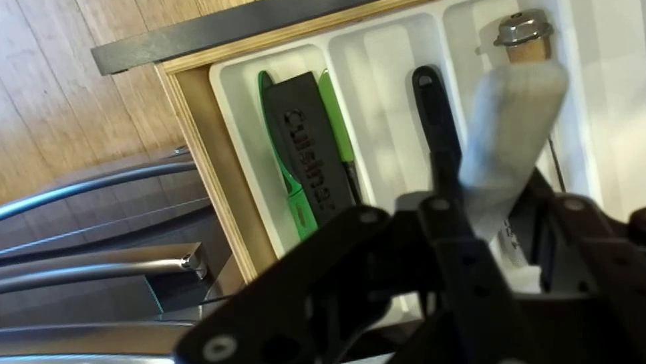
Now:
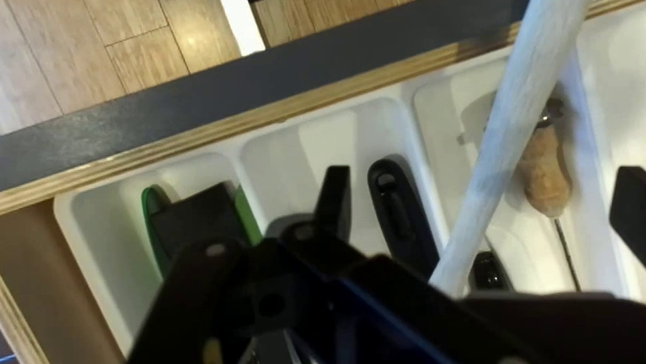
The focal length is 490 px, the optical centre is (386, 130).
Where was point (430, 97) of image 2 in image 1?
[457, 15]
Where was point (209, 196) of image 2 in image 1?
[301, 80]
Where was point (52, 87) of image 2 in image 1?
[145, 19]
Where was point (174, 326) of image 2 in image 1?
on the gripper
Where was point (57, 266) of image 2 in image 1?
[211, 111]
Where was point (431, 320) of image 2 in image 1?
on the gripper
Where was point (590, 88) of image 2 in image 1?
[567, 13]
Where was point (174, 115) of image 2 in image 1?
[301, 7]
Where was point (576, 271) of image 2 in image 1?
[556, 153]
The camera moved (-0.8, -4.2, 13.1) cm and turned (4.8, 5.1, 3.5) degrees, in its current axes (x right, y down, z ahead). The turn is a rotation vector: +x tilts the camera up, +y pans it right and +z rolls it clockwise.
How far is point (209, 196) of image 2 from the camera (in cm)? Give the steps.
Match in image 1: (301, 80)
Lens distortion: small
With the camera's turn undone = (301, 80) rotated by (-4.8, -5.1, -3.5) degrees = (254, 127)
Shift in y = 127 - 196 = -69 px
Pixels from centre = 127 - 130 = -3 px
Depth = (focal length · move down - pixels from centre · move ahead) / shift = (490 · (-4.2) - (-3) · 13.1) / (-69) = (-2058 - (-39.3)) / (-69) = -2018.7 / (-69) = 29.3 cm
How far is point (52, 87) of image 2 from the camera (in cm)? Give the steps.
Match in image 1: (145, 19)
Lens distortion: small
With the camera's turn undone = (145, 19) rotated by (-4.8, -5.1, -3.5) degrees = (87, 74)
Shift in x = 87 - 52 = 35 px
Pixels from centre = 87 - 386 = -299 px
Depth = (focal length · move right - pixels from centre · move ahead) / shift = (490 · (-0.8) - (-299) · 13.1) / 35 = (-392 - (-3916.9)) / 35 = 3524.9 / 35 = 100.7 cm
